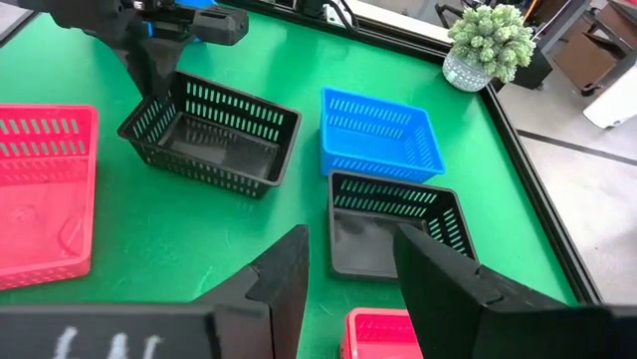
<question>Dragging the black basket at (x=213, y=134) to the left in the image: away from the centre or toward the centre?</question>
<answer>away from the centre</answer>
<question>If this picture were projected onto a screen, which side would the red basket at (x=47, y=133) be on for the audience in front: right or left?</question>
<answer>left</answer>
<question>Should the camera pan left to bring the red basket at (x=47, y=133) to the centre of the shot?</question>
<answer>yes</answer>
